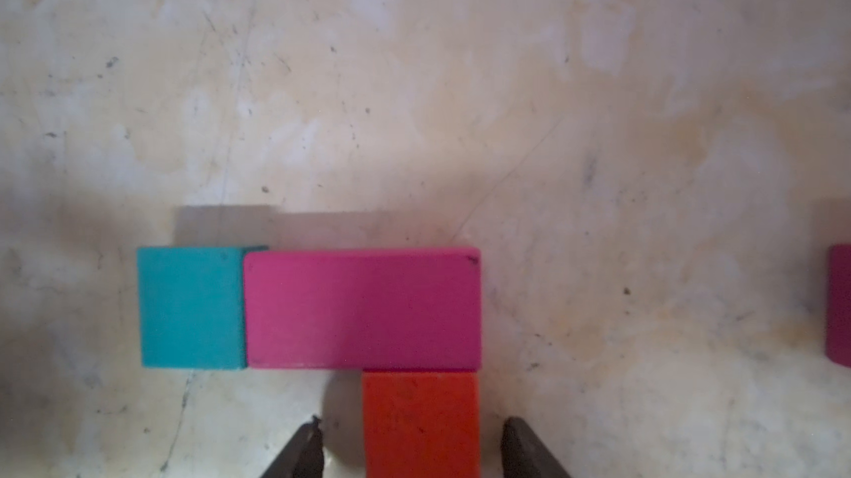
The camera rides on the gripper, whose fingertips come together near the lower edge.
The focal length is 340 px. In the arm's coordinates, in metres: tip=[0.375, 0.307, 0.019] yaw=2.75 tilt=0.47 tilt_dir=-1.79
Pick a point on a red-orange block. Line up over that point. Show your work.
Red-orange block: at (421, 456)
Where the gripper would land: (408, 451)
Offset right in the picture ≈ 0.003 m
Offset up in the picture ≈ 0.005 m
Picture right, in the arm's axes = (cos(yaw), sin(yaw)) = (cos(2.75), sin(2.75)) = (-0.924, 0.382)
Picture up, in the arm's axes = (-sin(yaw), cos(yaw)) = (-0.382, -0.924)
Move = offset right * picture right + offset up * picture up = 0.003 * (-0.924, 0.382) + 0.005 * (-0.382, -0.924) = (-0.005, -0.003) m
New position = tip + move = (0.375, 0.307) + (-0.005, -0.003) = (0.370, 0.304) m
Distance to move = sqrt((-0.005)^2 + (-0.003)^2) = 0.006 m
Lined up before moving (within 0.02 m)? 0.006 < 0.02, so yes
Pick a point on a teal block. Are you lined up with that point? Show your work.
Teal block: at (191, 306)
Where the gripper would land: (408, 451)
Offset right in the picture ≈ -0.056 m
Offset up in the picture ≈ 0.039 m
Picture right, in the arm's axes = (cos(yaw), sin(yaw)) = (cos(2.75), sin(2.75)) = (-0.924, 0.382)
Picture up, in the arm's axes = (-sin(yaw), cos(yaw)) = (-0.382, -0.924)
Move = offset right * picture right + offset up * picture up = -0.056 * (-0.924, 0.382) + 0.039 * (-0.382, -0.924) = (0.037, -0.057) m
New position = tip + move = (0.375, 0.307) + (0.037, -0.057) = (0.412, 0.250) m
Distance to move = sqrt(0.037^2 + (-0.057)^2) = 0.068 m
Lined up (within 0.02 m)? 0.068 >= 0.02, so no
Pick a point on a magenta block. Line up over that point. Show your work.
Magenta block: at (363, 309)
Where the gripper would land: (408, 451)
Offset right in the picture ≈ -0.011 m
Offset up in the picture ≈ 0.039 m
Picture right, in the arm's axes = (cos(yaw), sin(yaw)) = (cos(2.75), sin(2.75)) = (-0.924, 0.382)
Picture up, in the arm's axes = (-sin(yaw), cos(yaw)) = (-0.382, -0.924)
Move = offset right * picture right + offset up * picture up = -0.011 * (-0.924, 0.382) + 0.039 * (-0.382, -0.924) = (-0.005, -0.040) m
New position = tip + move = (0.375, 0.307) + (-0.005, -0.040) = (0.370, 0.267) m
Distance to move = sqrt((-0.005)^2 + (-0.040)^2) = 0.040 m
Lined up before moving (within 0.02 m)? 0.040 >= 0.02, so no
